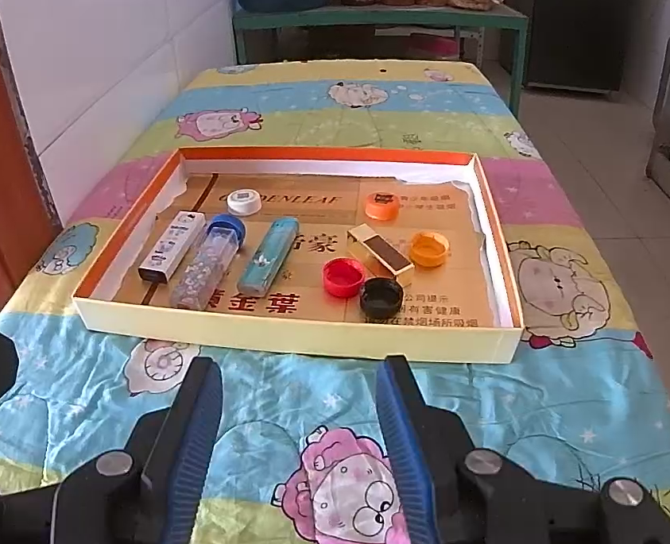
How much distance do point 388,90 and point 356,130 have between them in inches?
6.37

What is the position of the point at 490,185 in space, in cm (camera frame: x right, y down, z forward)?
(15.7, -8.5, 46.7)

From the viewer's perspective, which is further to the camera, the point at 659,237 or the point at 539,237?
the point at 659,237

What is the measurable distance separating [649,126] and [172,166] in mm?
2250

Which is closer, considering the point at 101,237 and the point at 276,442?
the point at 276,442

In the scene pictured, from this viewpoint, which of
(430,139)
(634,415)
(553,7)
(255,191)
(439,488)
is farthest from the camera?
(553,7)

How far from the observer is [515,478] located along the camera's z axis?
0.076 metres

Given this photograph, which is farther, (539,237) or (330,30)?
(330,30)

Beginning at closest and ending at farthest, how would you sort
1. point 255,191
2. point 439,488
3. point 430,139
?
point 439,488 → point 255,191 → point 430,139

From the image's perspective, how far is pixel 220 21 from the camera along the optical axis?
103.2 cm

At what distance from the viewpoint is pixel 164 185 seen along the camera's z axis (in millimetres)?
441

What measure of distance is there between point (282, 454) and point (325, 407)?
0.039 m

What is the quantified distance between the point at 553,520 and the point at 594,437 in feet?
0.736

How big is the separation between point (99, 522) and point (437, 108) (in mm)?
643

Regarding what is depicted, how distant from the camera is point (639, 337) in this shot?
308 millimetres

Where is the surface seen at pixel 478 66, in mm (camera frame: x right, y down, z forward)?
(749, -1036, 2256)

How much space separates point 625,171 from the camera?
1554 millimetres

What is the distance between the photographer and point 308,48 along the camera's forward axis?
1917 millimetres

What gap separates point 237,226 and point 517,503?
1.082 feet

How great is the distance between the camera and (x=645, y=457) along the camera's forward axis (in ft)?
0.773

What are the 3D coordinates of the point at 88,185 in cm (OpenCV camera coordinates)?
(-27.2, -9.4, 48.4)

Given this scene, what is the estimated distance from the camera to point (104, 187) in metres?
0.485

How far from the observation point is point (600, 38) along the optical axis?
195.1 centimetres
